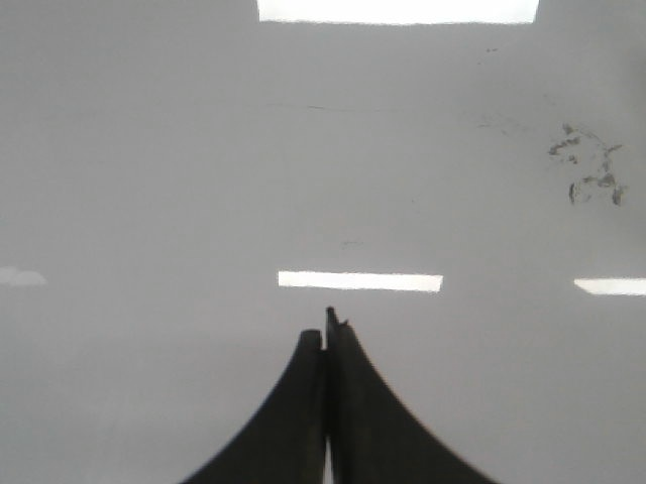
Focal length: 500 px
Work out how far pixel <88, 415> is from the camera's viewpoint.
A: 23.5 inches
B: 3.8 inches
C: 12.8 inches
D: 7.0 inches
C

Quick one: depth of pixel <545, 419>?
A: 26.7 inches
B: 12.8 inches
B

Find the real distance, not the image one, between the board at <152, 151> and pixel <252, 127>.
A: 2.9 inches
B: 5.5 inches
C: 10.6 inches
A

Quick one: depth of the board at <152, 151>?
A: 20.3 inches
B: 14.0 inches
B

distance from pixel <201, 140> to pixel <121, 133>?
A: 0.5 inches
B: 0.3 inches
C: 2.3 inches
D: 1.1 inches
C

